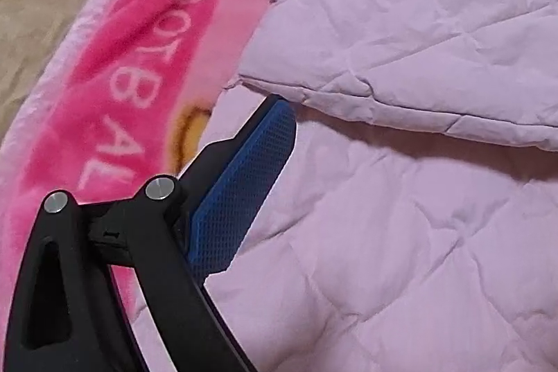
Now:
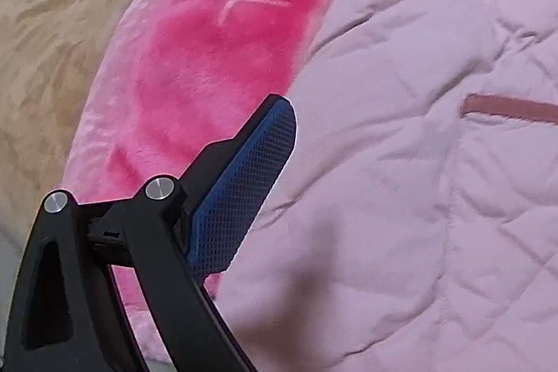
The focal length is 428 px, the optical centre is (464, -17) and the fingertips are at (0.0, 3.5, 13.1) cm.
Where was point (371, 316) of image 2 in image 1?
out of view
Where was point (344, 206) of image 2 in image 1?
out of view
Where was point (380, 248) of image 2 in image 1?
out of view
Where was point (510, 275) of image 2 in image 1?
out of view
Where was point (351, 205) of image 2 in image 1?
out of view
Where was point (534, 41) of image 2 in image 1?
[361, 320]
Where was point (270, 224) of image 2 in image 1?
out of view
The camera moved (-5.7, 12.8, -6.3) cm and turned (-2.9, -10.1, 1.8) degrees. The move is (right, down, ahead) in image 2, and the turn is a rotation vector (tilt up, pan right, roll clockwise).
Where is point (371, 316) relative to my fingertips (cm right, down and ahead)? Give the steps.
In image 1: out of view, so can't triangulate
Depth by eye ~ 11.8 cm
Right of the camera ~ -3.4 cm
Down from the camera ~ 12.2 cm
From the fingertips = (right, down, depth) - fingertips = (-3.4, 12.2, 11.8) - (0.0, 3.5, 13.1) = (-3.4, 8.7, -1.3) cm
Between the fingers? no
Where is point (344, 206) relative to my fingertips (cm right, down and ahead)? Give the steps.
In image 1: out of view, so can't triangulate
Depth by eye ~ 15.0 cm
Right of the camera ~ -4.8 cm
Down from the camera ~ 9.0 cm
From the fingertips = (right, down, depth) - fingertips = (-4.8, 9.0, 15.0) - (0.0, 3.5, 13.1) = (-4.8, 5.5, 1.9) cm
Between the fingers? no
